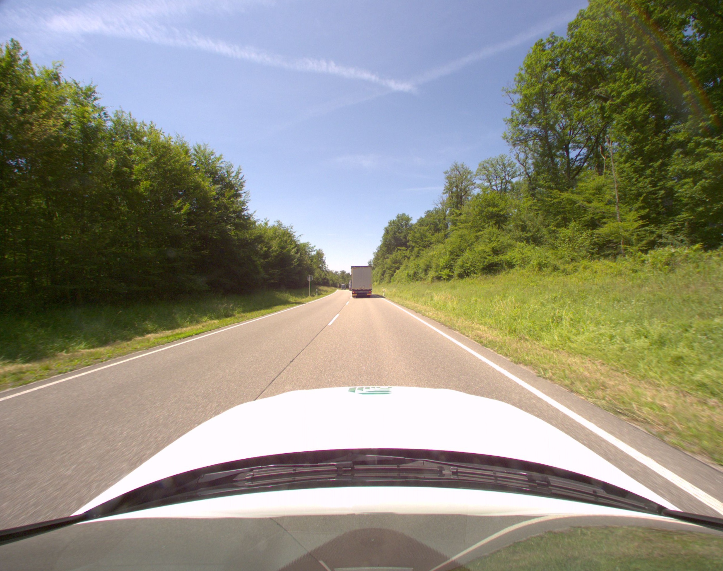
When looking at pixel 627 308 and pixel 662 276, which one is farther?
pixel 662 276

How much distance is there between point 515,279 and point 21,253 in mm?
25500

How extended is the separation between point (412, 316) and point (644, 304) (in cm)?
781

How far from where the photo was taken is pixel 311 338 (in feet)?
25.7

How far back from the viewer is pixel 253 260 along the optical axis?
2604 centimetres

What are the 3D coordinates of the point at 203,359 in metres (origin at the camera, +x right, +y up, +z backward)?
(-3.49, -1.59, -5.79)

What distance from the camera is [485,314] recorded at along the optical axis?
453 inches

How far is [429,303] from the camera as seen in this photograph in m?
20.0

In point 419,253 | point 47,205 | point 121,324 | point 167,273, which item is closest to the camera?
point 121,324

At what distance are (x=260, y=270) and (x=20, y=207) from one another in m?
19.5

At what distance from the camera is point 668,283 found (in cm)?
836

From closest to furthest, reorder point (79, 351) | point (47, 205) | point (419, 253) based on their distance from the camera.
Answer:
point (79, 351) < point (47, 205) < point (419, 253)

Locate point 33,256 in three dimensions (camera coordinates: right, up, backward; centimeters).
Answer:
(-1370, 113, -1113)

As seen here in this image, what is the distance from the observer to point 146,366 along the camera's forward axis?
5.42 meters

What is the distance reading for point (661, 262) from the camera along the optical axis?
33.0 ft

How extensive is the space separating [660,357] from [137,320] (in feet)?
53.4

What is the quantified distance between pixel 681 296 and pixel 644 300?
777 mm

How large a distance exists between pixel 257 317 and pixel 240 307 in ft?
19.3

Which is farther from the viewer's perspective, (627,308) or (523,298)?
(523,298)

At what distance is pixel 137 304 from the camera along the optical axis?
534 inches

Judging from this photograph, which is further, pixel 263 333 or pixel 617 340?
pixel 263 333

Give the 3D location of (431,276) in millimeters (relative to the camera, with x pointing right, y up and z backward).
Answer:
(8643, 984, -36206)

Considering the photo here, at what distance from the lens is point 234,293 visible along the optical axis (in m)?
26.9
